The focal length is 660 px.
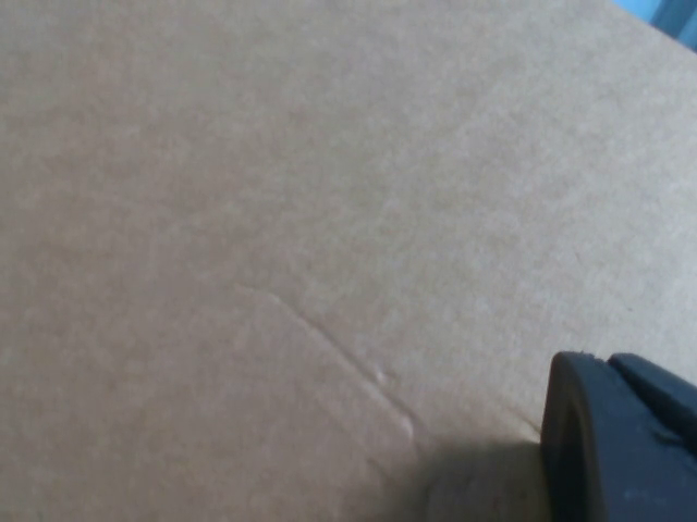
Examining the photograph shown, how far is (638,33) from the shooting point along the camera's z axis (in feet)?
0.61

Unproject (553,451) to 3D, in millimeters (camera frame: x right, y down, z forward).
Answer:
(35, 30, 111)

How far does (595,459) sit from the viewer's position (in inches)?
3.12

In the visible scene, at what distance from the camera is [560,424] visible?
0.11 metres

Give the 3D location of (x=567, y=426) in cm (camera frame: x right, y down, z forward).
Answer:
(3.5, 2.4, 10.2)

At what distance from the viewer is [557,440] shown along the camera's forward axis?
0.357 ft

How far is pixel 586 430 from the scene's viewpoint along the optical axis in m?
0.09

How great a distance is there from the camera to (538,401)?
122 millimetres

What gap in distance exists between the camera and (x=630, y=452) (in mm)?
83

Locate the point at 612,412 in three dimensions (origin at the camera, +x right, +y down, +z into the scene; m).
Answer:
(0.039, 0.020, 0.095)

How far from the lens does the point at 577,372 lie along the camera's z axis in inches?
4.28

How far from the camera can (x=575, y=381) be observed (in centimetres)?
10.4
